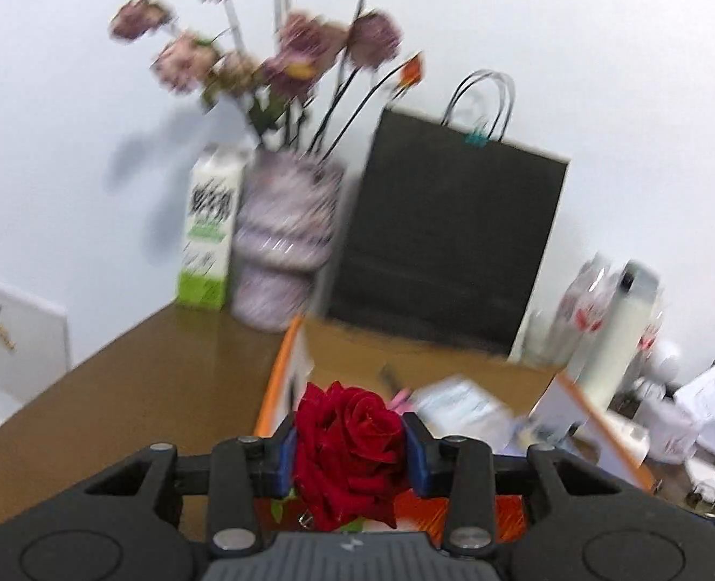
Locate a red cardboard box and estimate the distance from the camera (metres). Not visible? Then just say "skip". -> (282, 371), 0.312 meters
depth from camera for the milk carton
Not visible? Then just say "skip". -> 0.540 meters.
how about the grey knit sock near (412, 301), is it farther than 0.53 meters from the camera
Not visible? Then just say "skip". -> skip
Please compute the straight-line distance between the black paper bag near (444, 242) and the surface at (518, 198). Not visible? Then just say "skip". -> 0.115 meters.
